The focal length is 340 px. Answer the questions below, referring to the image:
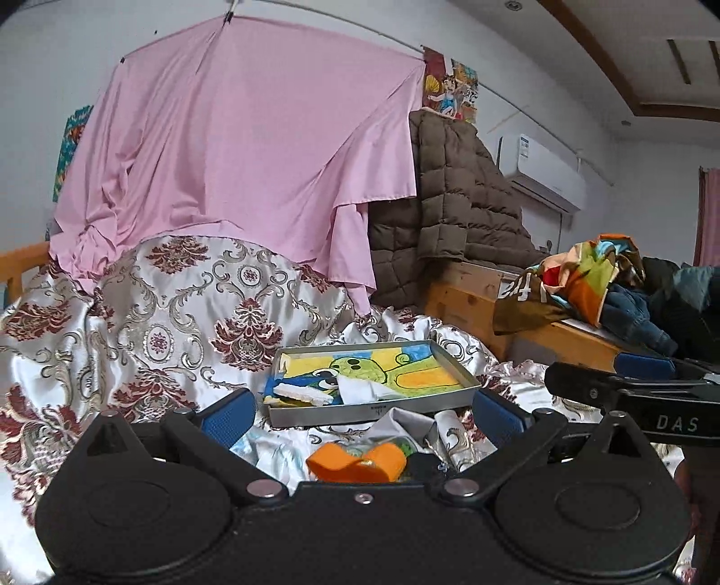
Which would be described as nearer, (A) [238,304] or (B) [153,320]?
(B) [153,320]

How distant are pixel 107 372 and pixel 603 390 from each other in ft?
1.99

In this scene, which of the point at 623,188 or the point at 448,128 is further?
the point at 623,188

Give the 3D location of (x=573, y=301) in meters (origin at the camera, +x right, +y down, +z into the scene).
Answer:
(0.429, -0.018, 0.596)

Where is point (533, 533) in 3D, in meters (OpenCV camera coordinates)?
(0.028, 0.038, 0.042)

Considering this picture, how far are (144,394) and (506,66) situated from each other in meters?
2.29

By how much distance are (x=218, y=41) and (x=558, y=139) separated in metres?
2.14

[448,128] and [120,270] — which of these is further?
[448,128]

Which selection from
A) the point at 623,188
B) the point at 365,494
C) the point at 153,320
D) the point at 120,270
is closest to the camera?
the point at 365,494

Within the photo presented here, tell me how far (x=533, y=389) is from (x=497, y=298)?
0.31m

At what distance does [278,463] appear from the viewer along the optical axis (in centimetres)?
30.7

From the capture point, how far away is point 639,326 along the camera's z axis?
0.44 m

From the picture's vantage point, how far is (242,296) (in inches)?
28.68

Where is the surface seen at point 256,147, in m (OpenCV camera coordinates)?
(-0.383, -0.578, 1.055)

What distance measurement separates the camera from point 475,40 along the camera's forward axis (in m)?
1.38

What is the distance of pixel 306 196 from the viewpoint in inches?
45.91

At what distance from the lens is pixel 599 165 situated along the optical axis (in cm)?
214.1

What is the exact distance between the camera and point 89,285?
1.890ft

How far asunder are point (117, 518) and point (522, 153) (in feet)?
6.23

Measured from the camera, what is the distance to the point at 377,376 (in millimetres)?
659

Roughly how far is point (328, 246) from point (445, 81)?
108.8 centimetres

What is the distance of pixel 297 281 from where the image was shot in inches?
32.17

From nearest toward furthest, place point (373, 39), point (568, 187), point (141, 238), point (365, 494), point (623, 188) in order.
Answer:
point (365, 494) → point (141, 238) → point (373, 39) → point (568, 187) → point (623, 188)
